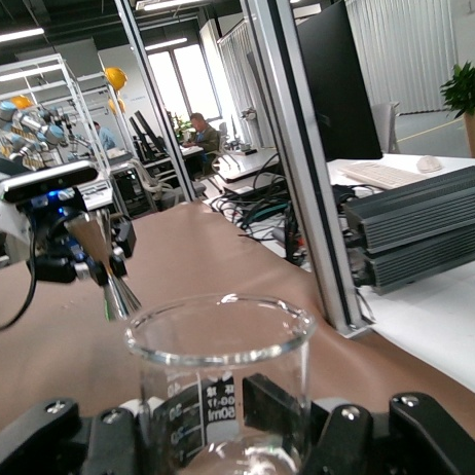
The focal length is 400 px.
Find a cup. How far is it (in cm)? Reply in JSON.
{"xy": [225, 357], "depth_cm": 9.8}
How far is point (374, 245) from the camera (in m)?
0.59
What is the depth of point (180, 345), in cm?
12.7
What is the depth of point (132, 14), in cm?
136.0
